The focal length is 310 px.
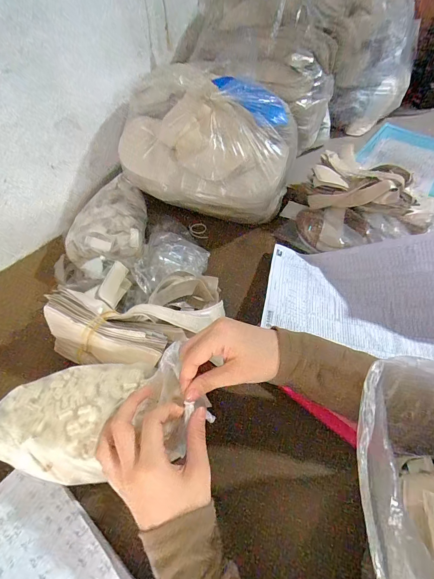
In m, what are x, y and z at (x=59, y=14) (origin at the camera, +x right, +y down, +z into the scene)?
(-0.231, -0.404, 0.450)

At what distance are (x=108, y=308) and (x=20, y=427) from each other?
163 millimetres

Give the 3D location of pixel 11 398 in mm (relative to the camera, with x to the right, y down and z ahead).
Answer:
(-218, 116, 326)

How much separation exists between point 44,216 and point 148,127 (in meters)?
0.255

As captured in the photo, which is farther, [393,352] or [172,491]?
[393,352]

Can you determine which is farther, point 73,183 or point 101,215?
point 73,183

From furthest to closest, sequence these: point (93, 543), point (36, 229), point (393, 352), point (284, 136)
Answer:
point (36, 229) > point (284, 136) > point (393, 352) > point (93, 543)

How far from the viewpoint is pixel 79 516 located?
12.21 inches

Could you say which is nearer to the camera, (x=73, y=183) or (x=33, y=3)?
(x=33, y=3)

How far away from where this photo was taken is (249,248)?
582mm

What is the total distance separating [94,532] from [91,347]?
187 millimetres

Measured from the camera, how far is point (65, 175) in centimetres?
57.2

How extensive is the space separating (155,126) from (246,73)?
0.195 metres

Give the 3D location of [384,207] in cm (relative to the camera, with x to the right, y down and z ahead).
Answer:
(27.8, -13.5, 50.8)

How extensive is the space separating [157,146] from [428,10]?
2.999 ft

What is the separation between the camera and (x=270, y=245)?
572mm

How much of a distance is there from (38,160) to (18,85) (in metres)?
0.107

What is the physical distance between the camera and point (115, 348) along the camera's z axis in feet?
1.173

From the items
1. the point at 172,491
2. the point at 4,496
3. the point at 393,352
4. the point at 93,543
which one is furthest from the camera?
the point at 393,352

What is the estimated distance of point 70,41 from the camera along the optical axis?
1.564 ft

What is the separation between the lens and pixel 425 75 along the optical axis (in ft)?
2.697

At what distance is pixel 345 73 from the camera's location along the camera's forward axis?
661 millimetres

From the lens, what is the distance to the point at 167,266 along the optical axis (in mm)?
496
